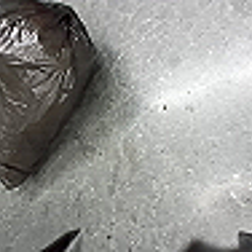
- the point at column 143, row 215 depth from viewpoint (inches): 15.1
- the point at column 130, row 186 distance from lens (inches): 16.0
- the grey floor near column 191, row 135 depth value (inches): 14.5
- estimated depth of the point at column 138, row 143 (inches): 16.3
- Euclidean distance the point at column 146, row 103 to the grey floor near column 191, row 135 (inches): 3.9
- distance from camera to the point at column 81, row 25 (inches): 16.3
